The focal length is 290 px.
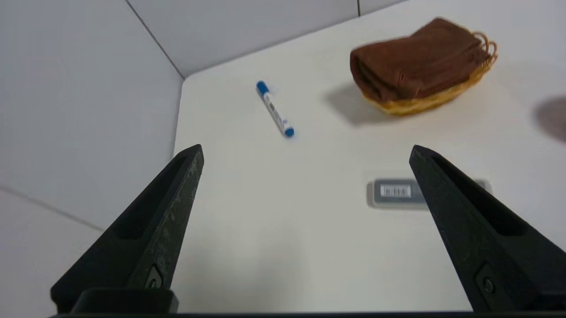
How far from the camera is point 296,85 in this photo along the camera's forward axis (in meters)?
0.519

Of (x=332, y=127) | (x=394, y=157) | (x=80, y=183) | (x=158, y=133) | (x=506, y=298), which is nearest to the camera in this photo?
(x=506, y=298)

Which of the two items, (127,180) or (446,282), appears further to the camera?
(127,180)

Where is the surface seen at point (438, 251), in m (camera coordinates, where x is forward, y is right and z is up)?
(0.312, 0.172, -0.101)

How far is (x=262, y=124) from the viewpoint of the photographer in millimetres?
493

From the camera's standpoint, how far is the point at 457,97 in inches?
16.02

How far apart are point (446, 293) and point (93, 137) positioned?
1.470ft

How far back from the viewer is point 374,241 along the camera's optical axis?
338 millimetres

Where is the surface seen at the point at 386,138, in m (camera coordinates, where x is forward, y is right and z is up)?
(0.407, 0.148, 0.032)

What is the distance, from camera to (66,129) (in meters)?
0.324

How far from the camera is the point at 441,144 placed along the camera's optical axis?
1.237ft

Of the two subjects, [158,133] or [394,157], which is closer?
[394,157]

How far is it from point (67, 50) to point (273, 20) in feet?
1.182

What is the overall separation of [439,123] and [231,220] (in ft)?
1.057

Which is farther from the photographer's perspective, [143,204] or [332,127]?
[332,127]

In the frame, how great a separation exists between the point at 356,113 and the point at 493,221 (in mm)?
376

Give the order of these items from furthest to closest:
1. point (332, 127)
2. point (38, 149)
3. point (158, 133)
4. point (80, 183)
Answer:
point (158, 133), point (332, 127), point (80, 183), point (38, 149)

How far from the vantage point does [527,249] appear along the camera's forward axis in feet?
0.234

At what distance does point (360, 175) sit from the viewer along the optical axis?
0.388m

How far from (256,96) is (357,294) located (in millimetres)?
372

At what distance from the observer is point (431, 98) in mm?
367

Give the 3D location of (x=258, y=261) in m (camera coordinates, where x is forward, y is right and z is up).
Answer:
(0.368, -0.032, -0.130)

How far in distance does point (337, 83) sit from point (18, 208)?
0.444 m
